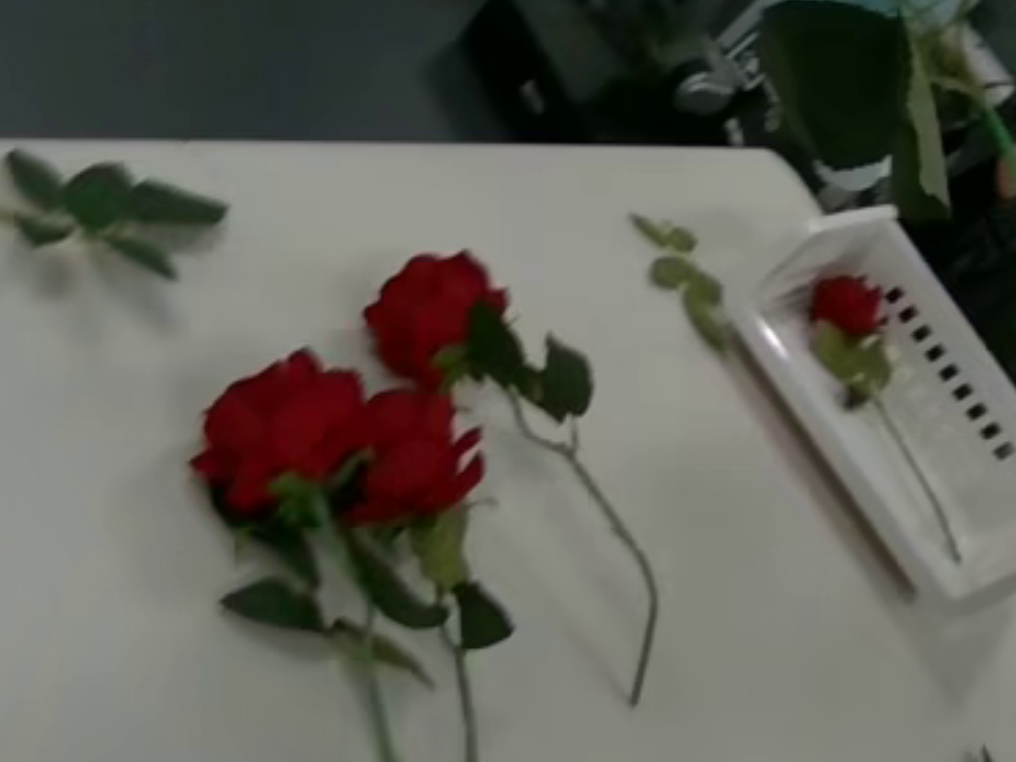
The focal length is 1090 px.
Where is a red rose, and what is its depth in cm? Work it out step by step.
Location: (423, 307)
Opposite edges: (392, 279), (462, 341)
Size in the image = sqrt((462 - 392)^2 + (341 - 279)^2) = 94 px
Actual size: about 5.4 cm
Depth = focal length * actual size / size in the image = 1090 * 5.4 / 94 = 62.6 cm
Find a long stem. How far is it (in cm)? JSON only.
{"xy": [561, 448], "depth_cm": 73.3}
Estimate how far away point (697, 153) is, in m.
1.18
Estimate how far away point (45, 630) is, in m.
0.44
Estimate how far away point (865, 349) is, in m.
1.08
